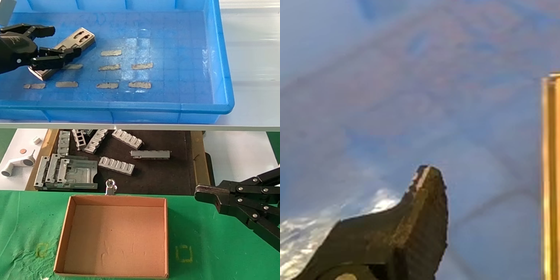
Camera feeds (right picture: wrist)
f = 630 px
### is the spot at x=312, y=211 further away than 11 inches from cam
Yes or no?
No

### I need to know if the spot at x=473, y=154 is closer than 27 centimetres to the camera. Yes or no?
Yes

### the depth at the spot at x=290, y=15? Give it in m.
It's about 0.250 metres away.

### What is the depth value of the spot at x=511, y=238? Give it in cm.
The spot at x=511, y=238 sits about 19.0 centimetres away.

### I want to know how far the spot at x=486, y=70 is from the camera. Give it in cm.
24.0 centimetres or so.

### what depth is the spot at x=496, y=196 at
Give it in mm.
Estimated at 202 millimetres.

